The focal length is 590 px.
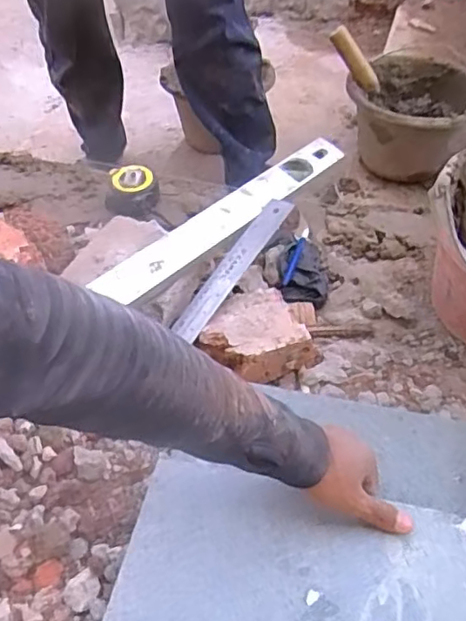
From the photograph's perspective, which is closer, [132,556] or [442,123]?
[132,556]

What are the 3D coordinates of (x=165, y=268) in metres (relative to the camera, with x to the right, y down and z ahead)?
(-0.077, -0.048, 0.683)

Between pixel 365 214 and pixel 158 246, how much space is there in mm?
336

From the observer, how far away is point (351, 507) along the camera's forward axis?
0.470m

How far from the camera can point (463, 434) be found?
60.8cm

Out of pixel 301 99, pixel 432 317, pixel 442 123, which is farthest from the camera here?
pixel 301 99

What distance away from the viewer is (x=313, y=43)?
1.902 metres

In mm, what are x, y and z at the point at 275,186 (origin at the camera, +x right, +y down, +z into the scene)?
(57, -165, 789)

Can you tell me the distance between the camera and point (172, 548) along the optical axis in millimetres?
494

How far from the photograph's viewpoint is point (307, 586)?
0.473 meters

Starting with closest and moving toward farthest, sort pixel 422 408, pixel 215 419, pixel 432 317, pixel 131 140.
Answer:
pixel 215 419, pixel 422 408, pixel 432 317, pixel 131 140

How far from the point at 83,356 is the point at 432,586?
1.150 ft

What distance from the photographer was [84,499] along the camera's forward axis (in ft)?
1.902

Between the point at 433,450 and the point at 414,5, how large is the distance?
1.664 metres

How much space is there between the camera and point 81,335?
294 mm

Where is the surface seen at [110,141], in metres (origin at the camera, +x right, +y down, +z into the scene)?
(-0.321, -0.442, 1.549)

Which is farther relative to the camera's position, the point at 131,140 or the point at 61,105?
the point at 61,105

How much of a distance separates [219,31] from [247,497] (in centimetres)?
84.2

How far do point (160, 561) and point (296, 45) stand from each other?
5.795ft

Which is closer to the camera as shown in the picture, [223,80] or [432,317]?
[432,317]

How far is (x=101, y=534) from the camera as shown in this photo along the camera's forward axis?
550 mm

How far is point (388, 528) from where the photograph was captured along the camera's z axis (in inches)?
19.20

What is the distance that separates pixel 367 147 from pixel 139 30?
4.609ft
